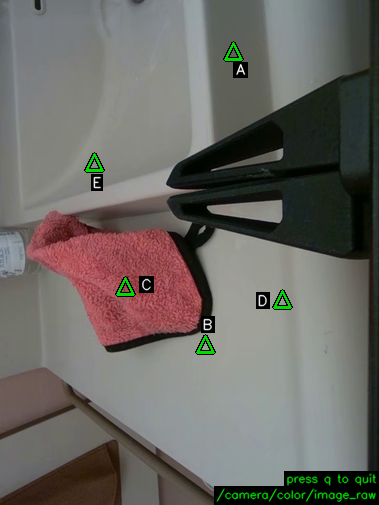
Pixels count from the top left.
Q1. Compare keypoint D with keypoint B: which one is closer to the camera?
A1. keypoint D

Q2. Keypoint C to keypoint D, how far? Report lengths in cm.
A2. 11.2

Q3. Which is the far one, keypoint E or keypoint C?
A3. keypoint E

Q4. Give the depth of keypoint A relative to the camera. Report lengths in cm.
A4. 17.6

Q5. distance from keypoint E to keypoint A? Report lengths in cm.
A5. 31.1

